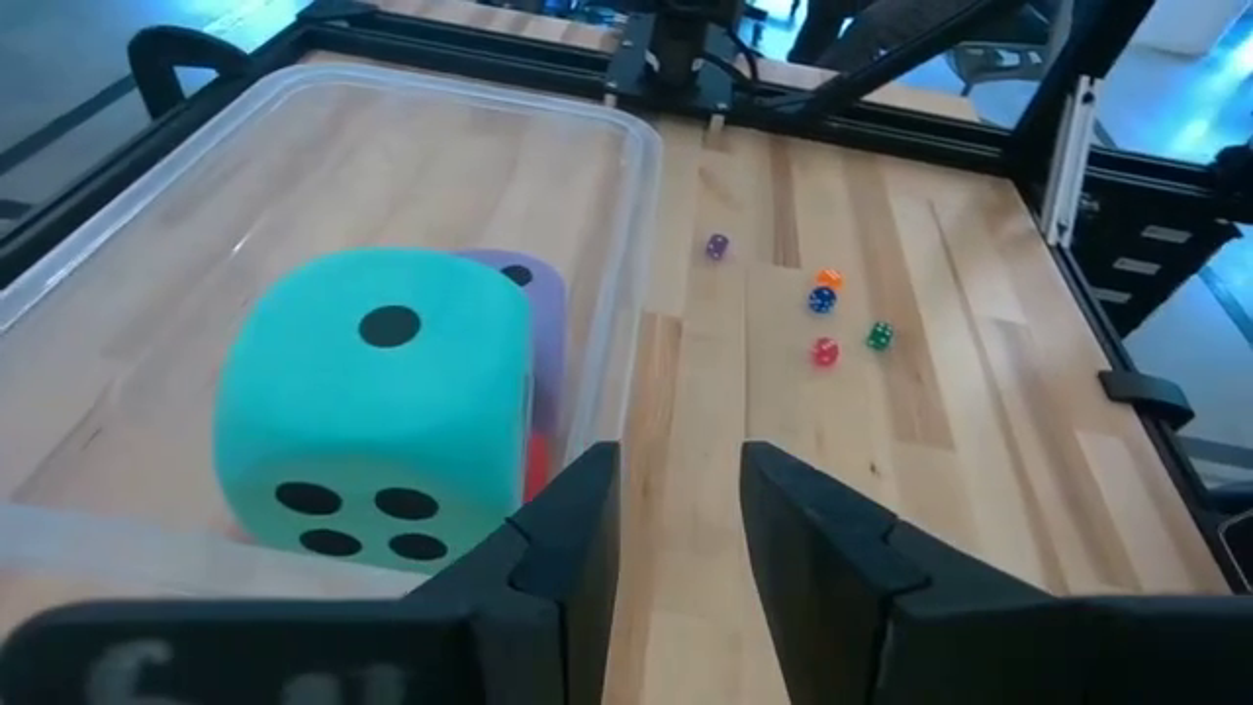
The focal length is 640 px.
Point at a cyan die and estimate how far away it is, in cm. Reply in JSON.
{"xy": [372, 422], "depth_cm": 16.1}
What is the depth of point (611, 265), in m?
0.47
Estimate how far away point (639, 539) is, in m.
0.32
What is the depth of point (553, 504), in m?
0.08
